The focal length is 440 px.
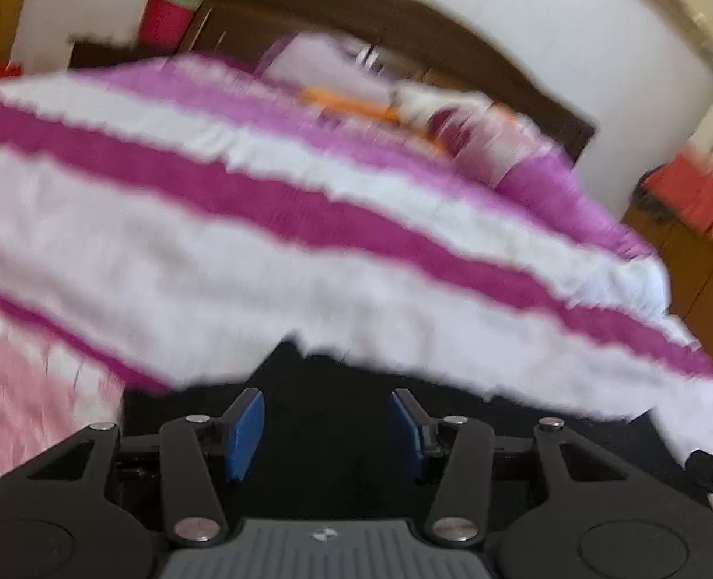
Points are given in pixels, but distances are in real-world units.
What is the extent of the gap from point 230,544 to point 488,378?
266mm

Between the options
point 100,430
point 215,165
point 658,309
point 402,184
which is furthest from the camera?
point 658,309

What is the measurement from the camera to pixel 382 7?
163.6 centimetres

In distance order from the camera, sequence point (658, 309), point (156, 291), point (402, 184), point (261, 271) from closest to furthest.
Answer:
1. point (156, 291)
2. point (261, 271)
3. point (402, 184)
4. point (658, 309)

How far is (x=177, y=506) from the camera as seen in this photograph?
2.45 inches

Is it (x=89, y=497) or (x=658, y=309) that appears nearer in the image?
(x=89, y=497)

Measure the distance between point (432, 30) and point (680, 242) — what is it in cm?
155.9

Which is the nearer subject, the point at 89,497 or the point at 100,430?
the point at 89,497

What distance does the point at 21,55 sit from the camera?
1560mm

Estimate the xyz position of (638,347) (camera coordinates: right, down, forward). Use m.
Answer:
(0.375, 0.074, 0.487)

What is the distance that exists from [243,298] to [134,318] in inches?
2.92

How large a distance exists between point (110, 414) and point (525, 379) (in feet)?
0.920

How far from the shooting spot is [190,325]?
0.229 metres

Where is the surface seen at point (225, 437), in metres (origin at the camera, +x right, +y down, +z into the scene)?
(-0.033, 0.037, 0.102)

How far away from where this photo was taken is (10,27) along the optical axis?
1.401 meters

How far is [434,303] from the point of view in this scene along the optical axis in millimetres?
352

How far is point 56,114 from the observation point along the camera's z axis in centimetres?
48.6

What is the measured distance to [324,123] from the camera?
1093mm

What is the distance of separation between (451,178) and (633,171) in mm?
1803

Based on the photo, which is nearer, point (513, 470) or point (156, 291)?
point (513, 470)

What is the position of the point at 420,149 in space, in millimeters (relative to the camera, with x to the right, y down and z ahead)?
(176, -378, 1134)

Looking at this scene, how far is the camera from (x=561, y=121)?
189.4 cm

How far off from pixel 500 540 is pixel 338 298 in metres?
0.251
